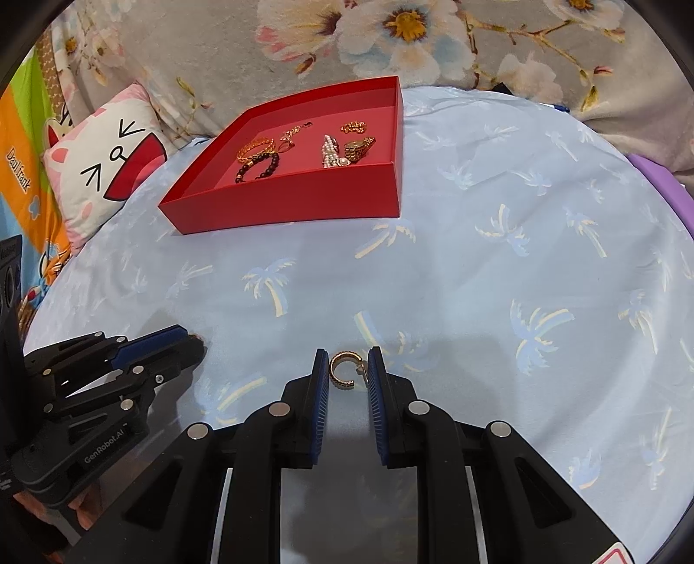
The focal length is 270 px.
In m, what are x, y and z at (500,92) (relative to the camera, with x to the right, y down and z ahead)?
(0.263, -0.346, 0.311)

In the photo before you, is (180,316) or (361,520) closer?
(361,520)

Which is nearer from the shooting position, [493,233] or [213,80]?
[493,233]

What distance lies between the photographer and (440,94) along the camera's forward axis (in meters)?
0.33

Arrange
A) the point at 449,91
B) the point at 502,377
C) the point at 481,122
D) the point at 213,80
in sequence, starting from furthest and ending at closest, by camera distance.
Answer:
1. the point at 213,80
2. the point at 449,91
3. the point at 481,122
4. the point at 502,377

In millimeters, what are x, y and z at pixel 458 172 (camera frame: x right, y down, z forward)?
(104, -113, 222)

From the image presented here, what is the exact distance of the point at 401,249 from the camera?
17.6cm

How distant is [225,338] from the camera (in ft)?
0.52

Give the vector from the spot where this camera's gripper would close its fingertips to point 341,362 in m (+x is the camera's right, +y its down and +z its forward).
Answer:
(-0.005, 0.000, 0.005)

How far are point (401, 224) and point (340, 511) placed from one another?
0.18 meters

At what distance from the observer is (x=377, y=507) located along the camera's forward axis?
0.284ft

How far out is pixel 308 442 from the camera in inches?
2.63

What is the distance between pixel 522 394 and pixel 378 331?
8.3cm

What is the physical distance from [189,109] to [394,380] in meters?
0.71

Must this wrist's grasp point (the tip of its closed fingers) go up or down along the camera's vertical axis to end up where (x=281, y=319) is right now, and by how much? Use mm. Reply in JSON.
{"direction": "up", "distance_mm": 20}

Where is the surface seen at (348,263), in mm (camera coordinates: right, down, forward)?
(0, -19, 178)

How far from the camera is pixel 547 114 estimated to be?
0.768ft

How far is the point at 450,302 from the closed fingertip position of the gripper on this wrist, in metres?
0.07

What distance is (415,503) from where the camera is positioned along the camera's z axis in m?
0.09

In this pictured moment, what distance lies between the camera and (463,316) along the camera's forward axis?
13.7cm

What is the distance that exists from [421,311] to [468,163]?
0.18 metres

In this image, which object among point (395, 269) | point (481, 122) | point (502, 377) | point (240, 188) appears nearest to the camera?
point (502, 377)

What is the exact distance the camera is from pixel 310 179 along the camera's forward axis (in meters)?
0.18

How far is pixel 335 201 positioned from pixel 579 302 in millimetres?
186

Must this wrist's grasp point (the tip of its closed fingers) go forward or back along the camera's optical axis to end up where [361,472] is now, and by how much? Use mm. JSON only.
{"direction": "back", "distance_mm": 31}

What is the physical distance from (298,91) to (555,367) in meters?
0.57

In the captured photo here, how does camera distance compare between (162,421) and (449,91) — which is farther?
(449,91)
